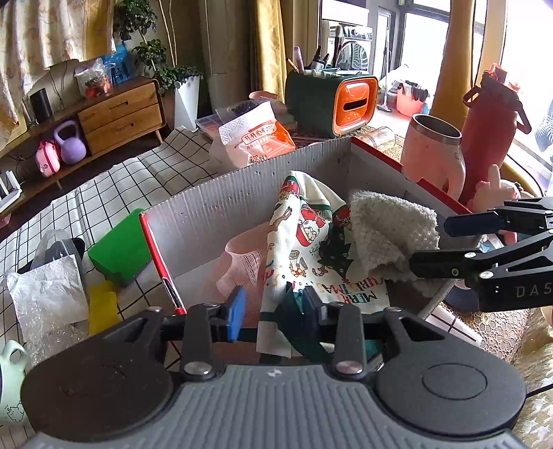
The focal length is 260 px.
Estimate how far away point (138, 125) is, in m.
1.337
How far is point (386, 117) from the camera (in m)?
2.101
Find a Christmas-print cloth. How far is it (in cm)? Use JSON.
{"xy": [310, 237], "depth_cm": 23.1}
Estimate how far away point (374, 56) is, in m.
1.950
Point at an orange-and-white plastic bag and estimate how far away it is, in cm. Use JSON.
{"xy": [254, 137], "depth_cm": 38.5}
